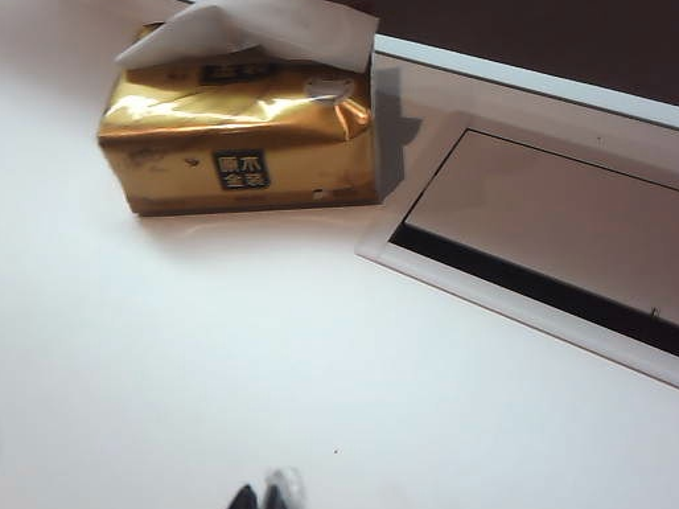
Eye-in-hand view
Going straight from the surface at (87, 429) to the surface at (315, 61) covers 19.4 centimetres.
Of the two, the surface at (87, 429) and the surface at (494, 70), the farther is the surface at (494, 70).
Of the surface at (540, 115) and the surface at (315, 61), the camera is closer to the surface at (315, 61).
The range from the camera to the surface at (41, 362) is 27.8 centimetres.
Looking through the camera, the surface at (256, 288) is about 29.2 centimetres away.
The range from the camera to the surface at (64, 259) is 31.7 centimetres.
The direct distance between the surface at (256, 288) and the surface at (64, 259) works out to 11.0 centimetres.
